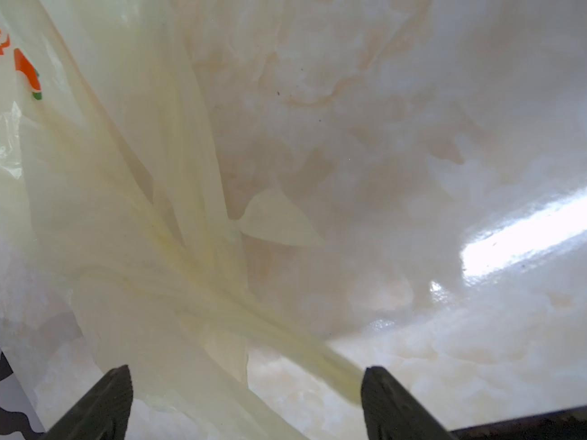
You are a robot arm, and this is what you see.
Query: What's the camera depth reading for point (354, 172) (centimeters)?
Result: 15.3
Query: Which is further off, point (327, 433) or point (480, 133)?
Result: point (327, 433)
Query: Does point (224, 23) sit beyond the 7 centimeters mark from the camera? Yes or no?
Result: Yes.
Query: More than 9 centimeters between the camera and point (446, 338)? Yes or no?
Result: Yes.
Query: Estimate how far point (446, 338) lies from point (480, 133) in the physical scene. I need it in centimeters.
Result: 8.9
